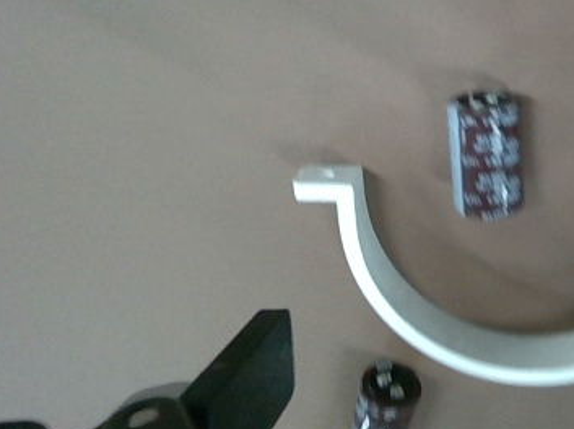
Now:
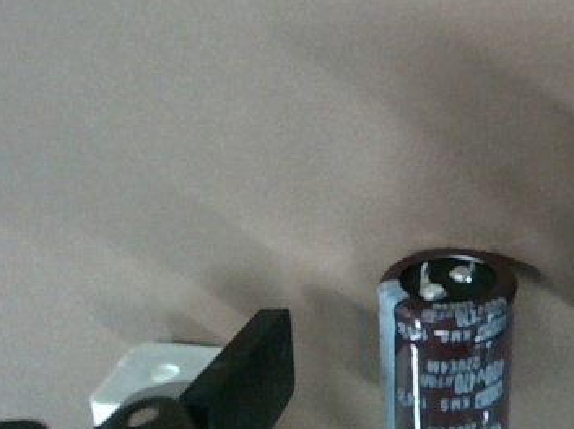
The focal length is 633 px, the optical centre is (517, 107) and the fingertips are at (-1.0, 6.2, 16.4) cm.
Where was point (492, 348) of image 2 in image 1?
[512, 133]
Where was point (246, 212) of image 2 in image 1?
[367, 79]
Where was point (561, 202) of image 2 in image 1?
[547, 59]
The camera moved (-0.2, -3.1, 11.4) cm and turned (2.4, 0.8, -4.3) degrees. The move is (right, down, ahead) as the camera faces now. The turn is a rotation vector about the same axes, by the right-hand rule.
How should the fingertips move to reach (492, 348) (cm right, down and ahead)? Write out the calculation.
Same point in image 1: (512, 133)
Lens distortion: small
Corrected for the turn = (512, 133) rotated by (-2.4, -0.8, 4.3) degrees = (500, 159)
Parallax in y = 159 − 348 = -189 px
Pixels from centre = 159 − 107 = 52 px
Depth = (focal length × move down − pixels from centre × move ahead) / parallax = (633 × (-3.1) − 52 × 11.4) / (-189) = (-1962.3 − 592.8) / (-189) = -2555.1 / (-189) = 13.5 cm
Right of the camera = (x − centre x) × depth / focal length = (492 − 517) × 13.5 / 633 = -0.5 cm
Down from the camera = (y − centre y) × depth / focal length = (348 − 107) × 13.5 / 633 = 5.1 cm
Offset = (right, down, depth) − fingertips = (-0.5, 5.1, 13.5) − (-1.0, 6.2, 16.4) = (0.5, -1.1, -2.9) cm
Is that point where the fingertips would close? maybe
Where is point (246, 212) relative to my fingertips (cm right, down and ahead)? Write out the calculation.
Same point in image 1: (367, 79)
Lens distortion: small
Corrected for the turn = (367, 79) rotated by (-2.4, -0.8, 4.3) degrees = (359, 94)
Parallax in y = 94 − 212 = -118 px
Pixels from centre = 94 − 107 = -13 px
Depth = (focal length × move down − pixels from centre × move ahead) / parallax = (633 × (-3.1) − (-13) × 11.4) / (-118) = (-1962.3 − (-148.2)) / (-118) = -1814.1 / (-118) = 15.4 cm
Right of the camera = (x − centre x) × depth / focal length = (246 − 517) × 15.4 / 633 = -6.6 cm
Down from the camera = (y − centre y) × depth / focal length = (212 − 107) × 15.4 / 633 = 2.6 cm
Offset = (right, down, depth) − fingertips = (-6.6, 2.6, 15.4) − (-1.0, 6.2, 16.4) = (-5.6, -3.6, -1.0) cm
Is that point where the fingertips would close? no
